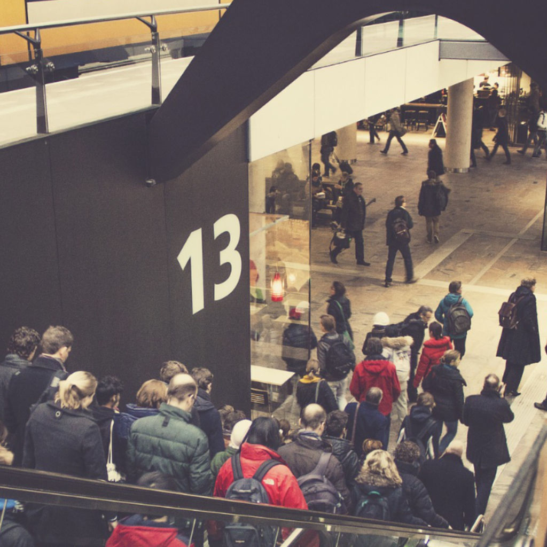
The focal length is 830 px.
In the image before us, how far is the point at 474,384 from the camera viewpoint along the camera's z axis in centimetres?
1109

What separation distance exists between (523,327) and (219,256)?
12.9ft

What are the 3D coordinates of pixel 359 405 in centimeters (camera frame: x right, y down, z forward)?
(79, 122, 769)

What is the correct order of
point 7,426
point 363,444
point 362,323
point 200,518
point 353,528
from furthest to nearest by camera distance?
point 362,323, point 363,444, point 7,426, point 353,528, point 200,518

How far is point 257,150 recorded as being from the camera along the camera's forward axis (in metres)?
9.34

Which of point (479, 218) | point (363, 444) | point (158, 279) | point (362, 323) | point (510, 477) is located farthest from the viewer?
point (479, 218)

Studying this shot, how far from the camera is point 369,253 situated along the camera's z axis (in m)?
16.9

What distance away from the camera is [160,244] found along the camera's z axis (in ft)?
26.3

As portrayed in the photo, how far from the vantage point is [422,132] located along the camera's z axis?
31578 mm

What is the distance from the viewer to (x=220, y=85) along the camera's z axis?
6852mm

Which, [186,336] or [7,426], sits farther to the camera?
[186,336]

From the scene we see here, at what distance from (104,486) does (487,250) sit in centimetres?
1514

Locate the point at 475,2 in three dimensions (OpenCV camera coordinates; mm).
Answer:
(1289, -1728, 5309)

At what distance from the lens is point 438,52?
14289 mm

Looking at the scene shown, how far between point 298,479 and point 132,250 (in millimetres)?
3111

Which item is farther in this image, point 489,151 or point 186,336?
point 489,151

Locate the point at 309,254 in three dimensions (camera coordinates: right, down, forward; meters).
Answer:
(0.48, -0.26, 11.29)

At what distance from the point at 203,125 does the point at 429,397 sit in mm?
3252

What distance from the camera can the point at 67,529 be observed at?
280cm

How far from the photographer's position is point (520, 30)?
16.9 ft

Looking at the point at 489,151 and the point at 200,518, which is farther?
the point at 489,151

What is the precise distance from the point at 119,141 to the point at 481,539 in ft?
20.0

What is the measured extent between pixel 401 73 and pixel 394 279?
4186mm
